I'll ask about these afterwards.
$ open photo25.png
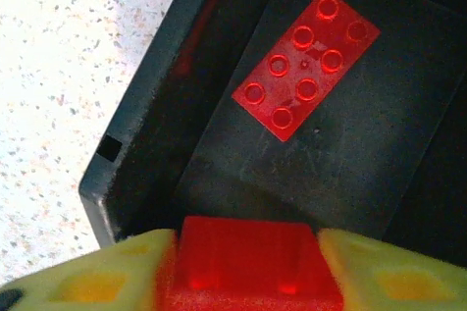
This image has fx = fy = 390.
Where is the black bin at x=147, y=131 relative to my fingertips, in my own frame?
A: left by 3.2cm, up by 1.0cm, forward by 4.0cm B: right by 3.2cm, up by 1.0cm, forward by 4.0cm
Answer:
A
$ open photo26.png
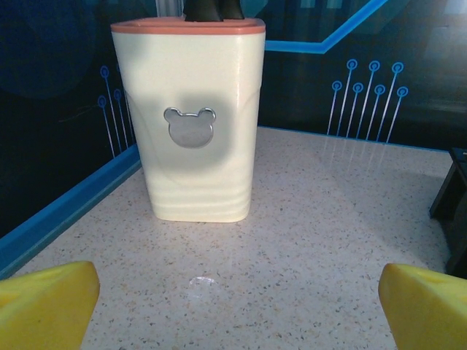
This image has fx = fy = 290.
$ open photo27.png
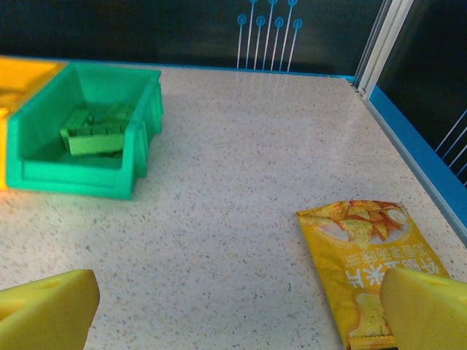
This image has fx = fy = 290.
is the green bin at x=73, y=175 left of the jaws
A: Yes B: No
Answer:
A
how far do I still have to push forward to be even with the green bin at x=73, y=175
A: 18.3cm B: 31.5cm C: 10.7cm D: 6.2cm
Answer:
A
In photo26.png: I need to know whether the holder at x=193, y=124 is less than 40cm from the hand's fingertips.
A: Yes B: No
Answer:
A
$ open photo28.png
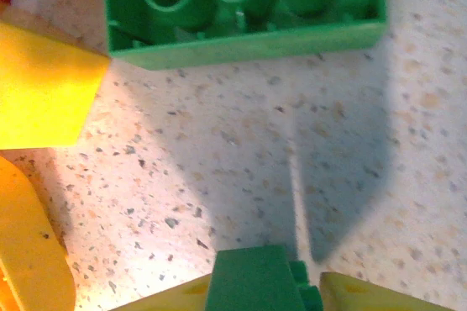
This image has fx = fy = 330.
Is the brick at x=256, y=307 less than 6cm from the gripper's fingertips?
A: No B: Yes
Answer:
B
